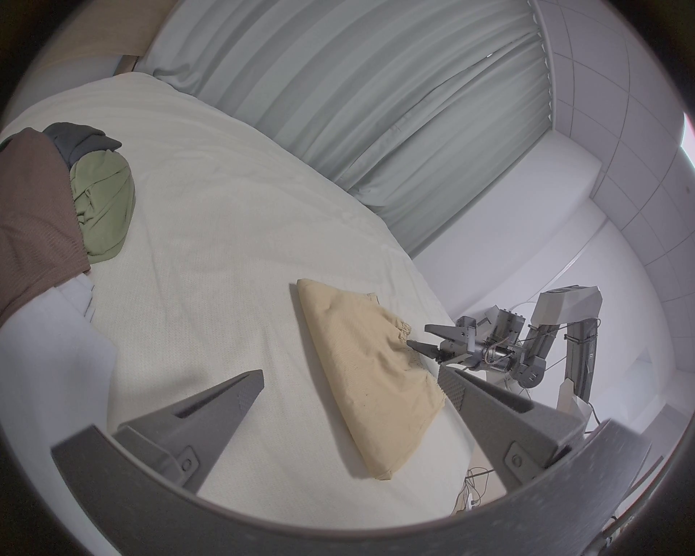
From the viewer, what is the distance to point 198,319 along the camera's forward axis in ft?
0.478

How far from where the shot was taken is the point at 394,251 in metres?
1.038

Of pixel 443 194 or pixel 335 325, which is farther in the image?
pixel 443 194

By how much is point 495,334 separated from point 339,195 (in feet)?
3.241

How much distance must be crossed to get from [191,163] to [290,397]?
16.32 inches

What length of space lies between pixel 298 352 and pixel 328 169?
1260mm

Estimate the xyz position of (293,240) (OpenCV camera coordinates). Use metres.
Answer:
(-0.102, -0.072, 0.345)

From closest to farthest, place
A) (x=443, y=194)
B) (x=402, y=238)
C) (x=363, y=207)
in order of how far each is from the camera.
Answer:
(x=363, y=207) < (x=443, y=194) < (x=402, y=238)

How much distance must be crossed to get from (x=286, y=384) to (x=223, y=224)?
23.0 centimetres

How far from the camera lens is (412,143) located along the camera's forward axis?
1.119 metres

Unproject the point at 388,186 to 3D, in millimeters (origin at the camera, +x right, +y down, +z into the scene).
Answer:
(324, -718, 1365)

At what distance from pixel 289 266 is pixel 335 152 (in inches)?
43.92

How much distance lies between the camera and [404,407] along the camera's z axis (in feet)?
0.706

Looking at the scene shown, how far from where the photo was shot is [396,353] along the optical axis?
30.7 cm

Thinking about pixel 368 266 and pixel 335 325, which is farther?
pixel 368 266

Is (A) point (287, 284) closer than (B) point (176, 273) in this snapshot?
No

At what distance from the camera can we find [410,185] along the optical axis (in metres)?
1.410

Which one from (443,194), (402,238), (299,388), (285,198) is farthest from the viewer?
(402,238)

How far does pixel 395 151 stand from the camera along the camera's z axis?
1.176m

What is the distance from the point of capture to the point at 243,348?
0.537 feet

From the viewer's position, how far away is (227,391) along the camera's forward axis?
0.063 metres

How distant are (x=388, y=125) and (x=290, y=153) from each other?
25.47 inches

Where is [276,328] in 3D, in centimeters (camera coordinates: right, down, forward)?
(-8.2, 5.8, 20.5)
